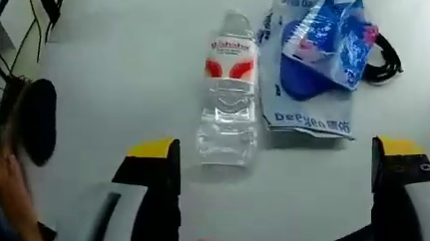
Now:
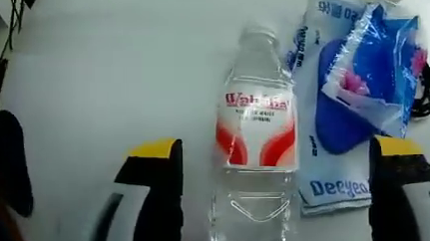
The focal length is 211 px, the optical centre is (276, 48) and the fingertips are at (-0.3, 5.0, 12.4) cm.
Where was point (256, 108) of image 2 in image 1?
[229, 48]
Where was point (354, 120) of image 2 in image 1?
[310, 73]
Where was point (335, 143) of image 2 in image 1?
[296, 90]
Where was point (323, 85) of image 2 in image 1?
[283, 48]
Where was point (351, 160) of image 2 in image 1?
[312, 106]
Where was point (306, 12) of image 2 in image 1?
[273, 4]
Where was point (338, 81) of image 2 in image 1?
[294, 44]
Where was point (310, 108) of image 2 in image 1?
[275, 65]
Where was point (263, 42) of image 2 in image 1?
[238, 20]
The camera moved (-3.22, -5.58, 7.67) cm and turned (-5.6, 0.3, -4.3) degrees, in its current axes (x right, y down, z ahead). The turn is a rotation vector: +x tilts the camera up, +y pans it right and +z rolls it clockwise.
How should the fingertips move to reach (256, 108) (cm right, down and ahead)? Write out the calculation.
In image 1: (229, 48)
Lens distortion: small
Without the rotation = (229, 48) rotated by (5.6, -0.3, 4.3) degrees = (228, 24)
Parallax in y = 24 - 108 = -84 px
Pixels from centre = 24 - 48 = -24 px
Depth = (focal length * move down - pixels from centre * move ahead) / parallax = (211 * (-5.58) - (-24) * 7.67) / (-84) = (-1177.38 - (-184.08)) / (-84) = -993.3 / (-84) = 11.8 cm
Right of the camera = (x - centre x) * depth / focal length = (256 - 276) * 11.8 / 211 = -1.1 cm
Down from the camera = (y - centre y) * depth / focal length = (108 - 48) * 11.8 / 211 = 3.4 cm
From the fingertips = (right, down, depth) - fingertips = (-1.1, 3.4, 11.8) - (-0.3, 5.0, 12.4) = (-0.8, -1.6, -0.6) cm
Between the fingers? maybe
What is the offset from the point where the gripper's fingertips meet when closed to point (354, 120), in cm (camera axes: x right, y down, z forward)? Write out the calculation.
In image 1: (310, 73)
Lens distortion: too large to triangulate
Estimated depth: about 17.1 cm
Right of the camera: about 7.0 cm
Down from the camera: about 6.5 cm
From the fingertips = (right, down, depth) - fingertips = (7.0, 6.5, 17.1) - (-0.3, 5.0, 12.4) = (7.3, 1.5, 4.7) cm
Between the fingers? no
